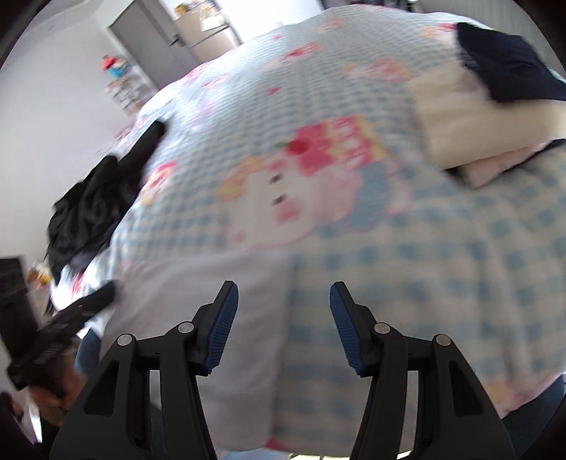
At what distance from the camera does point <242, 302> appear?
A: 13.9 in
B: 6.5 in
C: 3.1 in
B
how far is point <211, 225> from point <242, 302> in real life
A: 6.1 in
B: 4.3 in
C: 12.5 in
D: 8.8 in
B
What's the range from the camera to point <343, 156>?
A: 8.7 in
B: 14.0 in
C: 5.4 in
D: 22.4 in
A
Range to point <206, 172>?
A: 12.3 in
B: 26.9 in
A
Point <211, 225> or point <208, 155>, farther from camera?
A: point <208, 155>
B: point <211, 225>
A
